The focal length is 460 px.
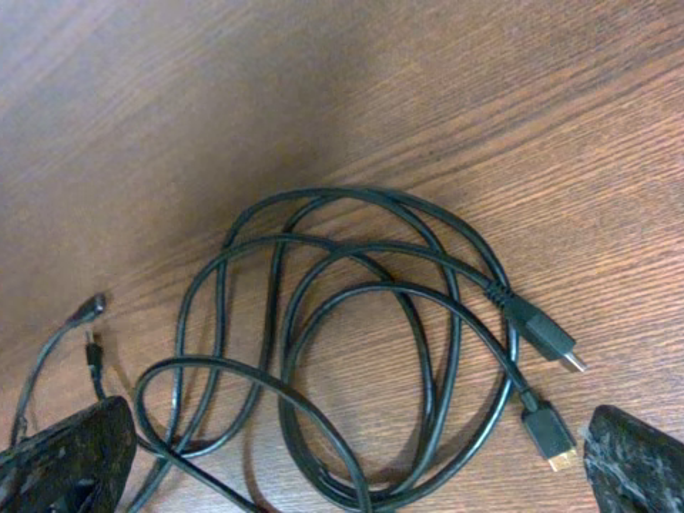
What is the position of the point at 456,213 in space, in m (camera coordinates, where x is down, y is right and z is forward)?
(-0.022, 0.059, 0.236)

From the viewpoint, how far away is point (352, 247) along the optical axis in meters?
0.26

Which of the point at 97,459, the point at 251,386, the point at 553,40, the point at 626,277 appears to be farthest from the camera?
the point at 251,386

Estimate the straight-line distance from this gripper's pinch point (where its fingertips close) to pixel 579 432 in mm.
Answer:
150

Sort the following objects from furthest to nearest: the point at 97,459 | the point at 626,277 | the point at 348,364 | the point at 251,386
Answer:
the point at 251,386 → the point at 348,364 → the point at 626,277 → the point at 97,459

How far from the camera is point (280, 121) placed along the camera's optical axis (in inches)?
11.95

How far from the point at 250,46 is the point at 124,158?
144mm

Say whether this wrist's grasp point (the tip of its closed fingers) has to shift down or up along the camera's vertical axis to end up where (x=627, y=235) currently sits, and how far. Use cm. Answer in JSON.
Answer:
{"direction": "up", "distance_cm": 4.4}

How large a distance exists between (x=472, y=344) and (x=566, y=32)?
0.16 m

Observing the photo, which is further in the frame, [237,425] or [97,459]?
[237,425]

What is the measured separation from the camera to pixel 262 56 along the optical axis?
1.043 ft

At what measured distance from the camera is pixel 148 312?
0.35 meters

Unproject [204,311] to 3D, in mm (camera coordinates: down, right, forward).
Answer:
(37, -93, 321)

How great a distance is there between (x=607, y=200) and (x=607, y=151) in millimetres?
22

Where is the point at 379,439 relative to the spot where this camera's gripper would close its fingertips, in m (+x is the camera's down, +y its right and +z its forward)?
(0.063, 0.016, 0.151)

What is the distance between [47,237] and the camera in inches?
16.94

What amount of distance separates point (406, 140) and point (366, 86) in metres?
0.05

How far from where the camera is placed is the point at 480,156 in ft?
0.77

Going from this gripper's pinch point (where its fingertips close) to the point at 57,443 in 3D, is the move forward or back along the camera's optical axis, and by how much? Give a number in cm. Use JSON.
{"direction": "back", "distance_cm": 2.1}

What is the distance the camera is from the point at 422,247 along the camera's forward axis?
233 mm

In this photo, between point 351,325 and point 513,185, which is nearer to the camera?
point 513,185

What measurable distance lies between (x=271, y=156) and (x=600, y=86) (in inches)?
7.57

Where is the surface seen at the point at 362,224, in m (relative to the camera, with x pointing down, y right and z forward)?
(-0.018, 0.012, 0.264)

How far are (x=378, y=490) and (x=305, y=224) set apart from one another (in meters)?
0.15

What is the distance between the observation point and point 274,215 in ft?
0.98

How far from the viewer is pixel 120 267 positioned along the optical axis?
1.220 ft

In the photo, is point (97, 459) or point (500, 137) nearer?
point (97, 459)
